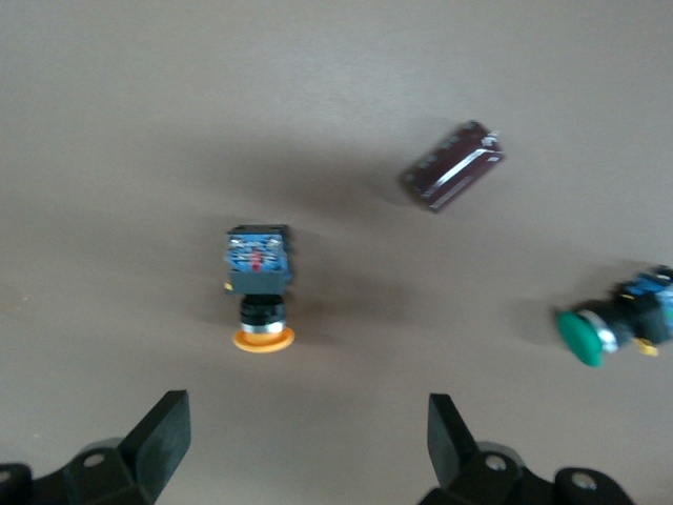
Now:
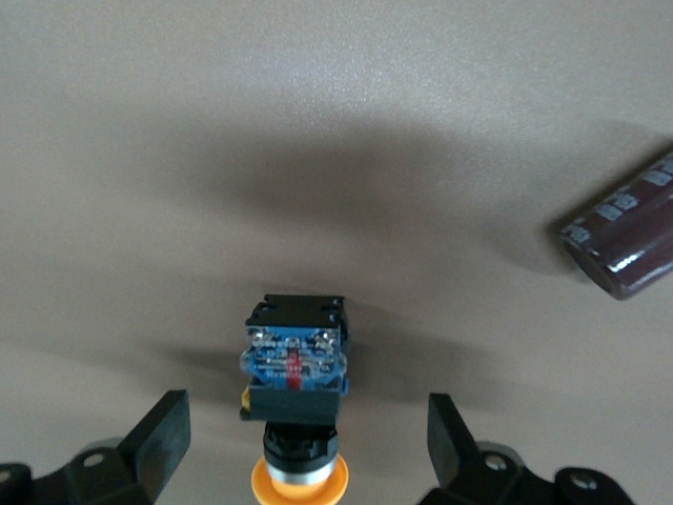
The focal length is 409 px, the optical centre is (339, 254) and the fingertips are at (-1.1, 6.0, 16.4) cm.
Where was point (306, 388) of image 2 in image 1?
[263, 271]
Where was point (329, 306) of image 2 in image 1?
[277, 227]
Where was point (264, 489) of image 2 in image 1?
[240, 341]
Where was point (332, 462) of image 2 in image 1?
[282, 323]
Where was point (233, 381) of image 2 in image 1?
[221, 282]
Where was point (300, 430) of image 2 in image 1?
[260, 299]
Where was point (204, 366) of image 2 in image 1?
[198, 273]
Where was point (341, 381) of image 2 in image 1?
[284, 269]
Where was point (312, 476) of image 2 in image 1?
[269, 327]
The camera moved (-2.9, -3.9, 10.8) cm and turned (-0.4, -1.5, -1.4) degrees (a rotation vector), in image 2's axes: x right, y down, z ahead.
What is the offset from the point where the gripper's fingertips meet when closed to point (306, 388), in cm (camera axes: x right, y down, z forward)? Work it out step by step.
Same point in image 1: (263, 271)
Lens distortion: small
With the camera's turn undone = (263, 271) rotated by (0.4, 1.5, 1.4) degrees = (274, 266)
Parallax in y = 266 - 388 = -122 px
Pixels from centre = 266 - 254 = 12 px
Depth = (focal length × move down - pixels from centre × move ahead) / parallax = (409 × (-3.9) - 12 × 10.8) / (-122) = (-1595.1 - 129.6) / (-122) = -1724.7 / (-122) = 14.1 cm
Right of the camera = (x - centre x) × depth / focal length = (306 - 339) × 14.1 / 409 = -1.1 cm
Down from the camera = (y - centre y) × depth / focal length = (388 - 254) × 14.1 / 409 = 4.6 cm
Offset = (right, down, depth) - fingertips = (-1.1, 4.6, 14.1) - (-1.1, 6.0, 16.4) = (0.0, -1.4, -2.3) cm
Would closing now pinch that exact spot? maybe
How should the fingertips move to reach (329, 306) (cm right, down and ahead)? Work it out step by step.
Same point in image 1: (277, 227)
Lens distortion: small
With the camera's turn undone = (277, 227) rotated by (0.4, 1.5, 1.4) degrees = (289, 223)
Parallax in y = 223 - 306 = -83 px
Pixels from centre = 223 - 254 = -31 px
Depth = (focal length × move down - pixels from centre × move ahead) / parallax = (409 × (-3.9) - (-31) × 10.8) / (-83) = (-1595.1 - (-334.8)) / (-83) = -1260.3 / (-83) = 15.2 cm
Right of the camera = (x - centre x) × depth / focal length = (329 - 339) × 15.2 / 409 = -0.4 cm
Down from the camera = (y - centre y) × depth / focal length = (306 - 254) × 15.2 / 409 = 1.9 cm
Offset = (right, down, depth) - fingertips = (-0.4, 1.9, 15.2) - (-1.1, 6.0, 16.4) = (0.7, -4.1, -1.2) cm
Would closing now pinch that exact spot? no
